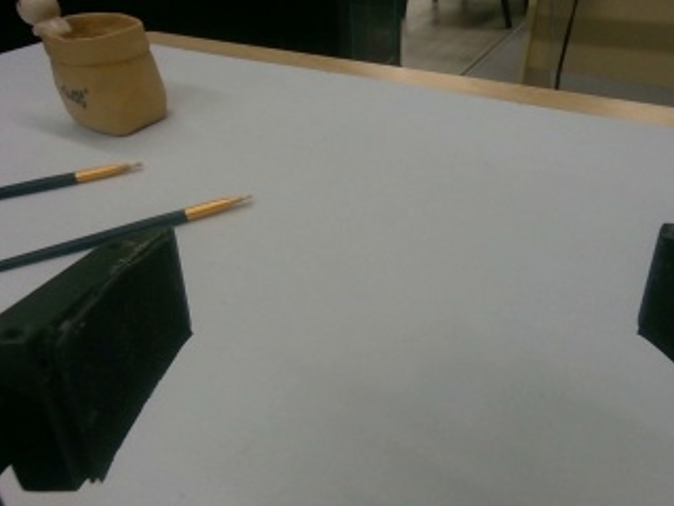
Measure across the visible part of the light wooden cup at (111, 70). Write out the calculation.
Physical span ≈ 8.0 cm
Endpoints: (57, 89), (152, 56)
Span in pixels = √((152 - 57)² + (89 - 56)²) = 101 px
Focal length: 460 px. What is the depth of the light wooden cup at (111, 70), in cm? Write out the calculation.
Depth = focal length · physical span / span in pixels = 460 · 8.0 / 101 = 36.4 cm
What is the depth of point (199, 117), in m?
0.402
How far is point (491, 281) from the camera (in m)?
0.236
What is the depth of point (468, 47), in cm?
279.8
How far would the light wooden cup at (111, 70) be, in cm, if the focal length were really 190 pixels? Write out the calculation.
Depth = focal length · physical span / span in pixels = 190 · 8.0 / 101 = 15.0 cm
